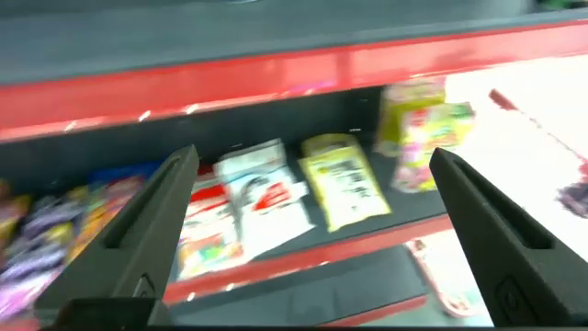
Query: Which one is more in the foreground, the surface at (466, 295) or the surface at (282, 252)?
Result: the surface at (282, 252)
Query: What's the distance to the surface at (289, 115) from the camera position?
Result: 0.706 meters
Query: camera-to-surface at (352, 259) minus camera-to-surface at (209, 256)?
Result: 0.420 meters
